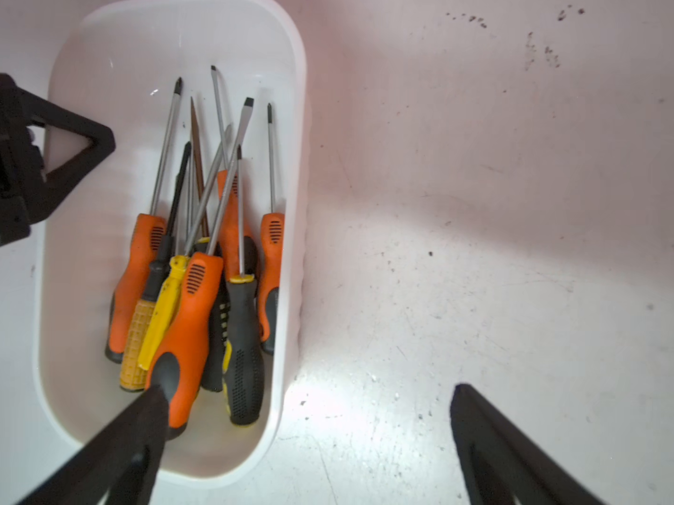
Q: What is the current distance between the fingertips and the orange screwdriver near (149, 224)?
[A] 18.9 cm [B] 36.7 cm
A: [A]
